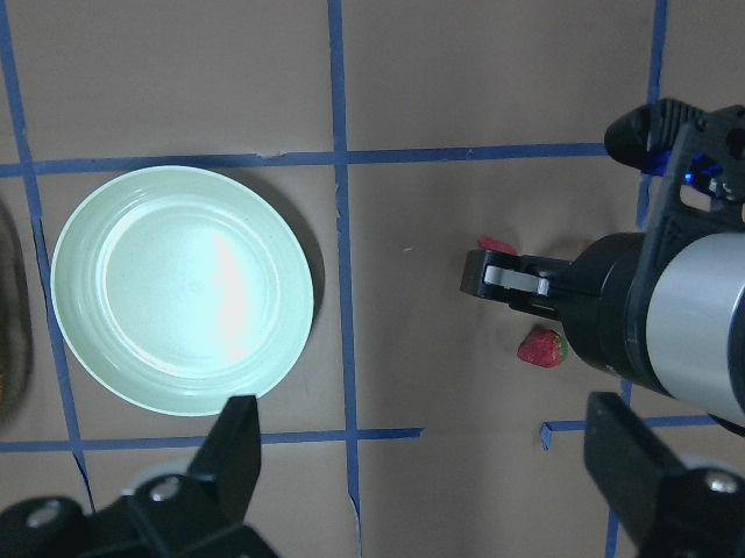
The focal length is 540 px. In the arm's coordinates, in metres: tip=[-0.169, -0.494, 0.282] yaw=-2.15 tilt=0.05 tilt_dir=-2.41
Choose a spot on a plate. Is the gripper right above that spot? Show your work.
Plate: pixel (182, 285)
Going straight down, the gripper lands at: (388, 248)
Gap right in the picture ≈ -0.168 m
Gap up in the picture ≈ -0.025 m
Picture right, in the arm's axes = (cos(yaw), sin(yaw)) = (cos(-2.15), sin(-2.15)) = (-0.547, -0.837)
Picture up, in the arm's axes = (-sin(yaw), cos(yaw)) = (0.837, -0.547)
Move = gap right · picture right + gap up · picture up = -0.168 · (-0.547, -0.837) + (-0.025) · (0.837, -0.547) = (0.071, 0.154) m
Goal = tip + move = (-0.169, -0.494) + (0.071, 0.154) = (-0.098, -0.340) m
Length of the move = √(0.071² + 0.154²) = 0.170 m
Lined up (within 0.02 m)? 0.170 ≥ 0.02, so no
